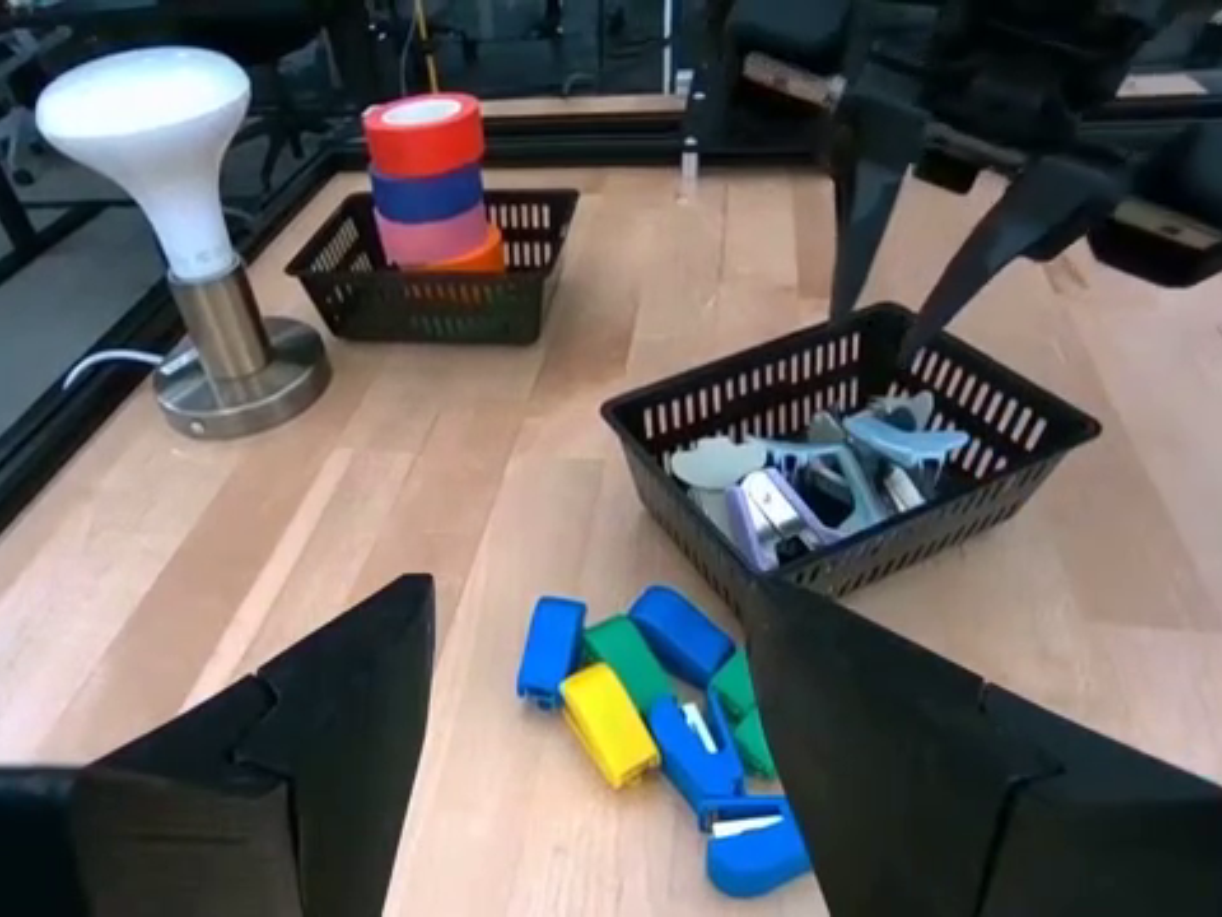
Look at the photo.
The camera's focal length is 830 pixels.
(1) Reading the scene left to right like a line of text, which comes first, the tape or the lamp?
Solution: The lamp
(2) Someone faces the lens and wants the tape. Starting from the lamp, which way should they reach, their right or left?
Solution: Left
